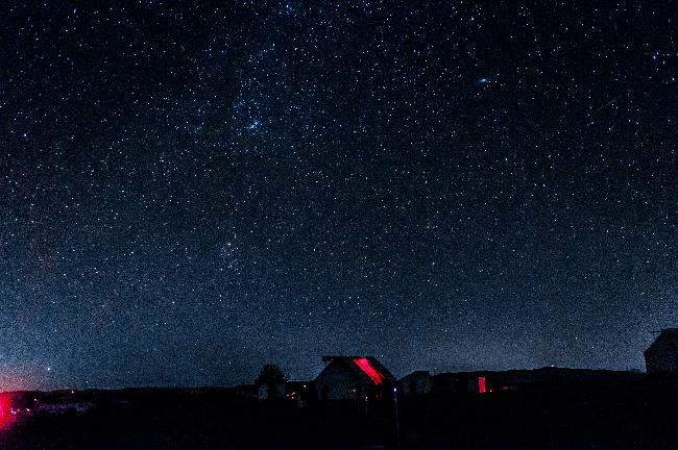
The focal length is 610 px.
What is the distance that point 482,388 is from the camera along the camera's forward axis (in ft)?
143

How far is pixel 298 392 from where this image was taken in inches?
1842

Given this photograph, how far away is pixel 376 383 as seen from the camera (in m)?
41.2

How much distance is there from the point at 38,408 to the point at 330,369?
2256 centimetres

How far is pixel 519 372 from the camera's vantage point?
55.0 meters

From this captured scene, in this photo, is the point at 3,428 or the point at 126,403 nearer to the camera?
the point at 3,428

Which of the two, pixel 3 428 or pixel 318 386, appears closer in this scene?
pixel 3 428

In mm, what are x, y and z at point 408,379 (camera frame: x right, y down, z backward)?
(6189, 13821, -54188)

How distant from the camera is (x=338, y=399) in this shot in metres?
41.4

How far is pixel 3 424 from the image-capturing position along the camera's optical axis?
31266 mm

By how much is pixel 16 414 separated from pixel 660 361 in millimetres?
44972

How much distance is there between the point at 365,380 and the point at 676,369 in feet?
67.5

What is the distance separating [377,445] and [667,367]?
31904mm

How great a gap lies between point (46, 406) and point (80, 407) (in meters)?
3.42

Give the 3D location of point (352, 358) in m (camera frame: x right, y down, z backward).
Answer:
(0.90, 9.24, -41.88)

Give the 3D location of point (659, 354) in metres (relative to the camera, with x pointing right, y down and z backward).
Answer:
(22.41, 9.07, -42.44)

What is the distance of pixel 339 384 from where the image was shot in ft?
138

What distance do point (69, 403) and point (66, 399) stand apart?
4.99 meters

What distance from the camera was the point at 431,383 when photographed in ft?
168

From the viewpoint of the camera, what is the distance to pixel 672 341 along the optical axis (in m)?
41.4
